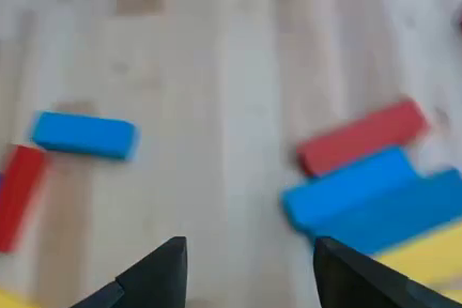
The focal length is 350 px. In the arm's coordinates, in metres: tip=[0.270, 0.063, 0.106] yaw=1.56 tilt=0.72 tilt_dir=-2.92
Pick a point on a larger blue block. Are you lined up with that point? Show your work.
Larger blue block: pixel (435, 201)
Where the gripper would land if it went straight down: (269, 283)
Offset right in the picture: about 0.095 m
Offset up in the picture: about 0.041 m
Picture right, in the arm's axes = (cos(yaw), sin(yaw)) = (cos(1.56), sin(1.56)) = (0.011, 1.000)
Picture up, in the arm's axes = (-sin(yaw), cos(yaw)) = (-1.000, 0.011)
Move = offset right * picture right + offset up * picture up = 0.095 * (0.011, 1.000) + 0.041 * (-1.000, 0.011) = (-0.040, 0.095) m
Goal = tip + move = (0.270, 0.063) + (-0.040, 0.095) = (0.230, 0.158) m
Length of the move = sqrt((-0.040)^2 + 0.095^2) = 0.103 m
Lined up (within 0.02 m)? 0.103 >= 0.02, so no
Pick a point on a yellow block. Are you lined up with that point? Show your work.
Yellow block: pixel (435, 259)
Where the gripper would land if it went straight down: (269, 283)
Offset right in the picture: about 0.090 m
Offset up in the picture: about 0.010 m
Picture right, in the arm's axes = (cos(yaw), sin(yaw)) = (cos(1.56), sin(1.56)) = (0.011, 1.000)
Picture up, in the arm's axes = (-sin(yaw), cos(yaw)) = (-1.000, 0.011)
Move = offset right * picture right + offset up * picture up = 0.090 * (0.011, 1.000) + 0.010 * (-1.000, 0.011) = (-0.009, 0.090) m
Goal = tip + move = (0.270, 0.063) + (-0.009, 0.090) = (0.261, 0.153) m
Length of the move = sqrt((-0.009)^2 + 0.090^2) = 0.090 m
Lined up (within 0.02 m)? 0.090 >= 0.02, so no
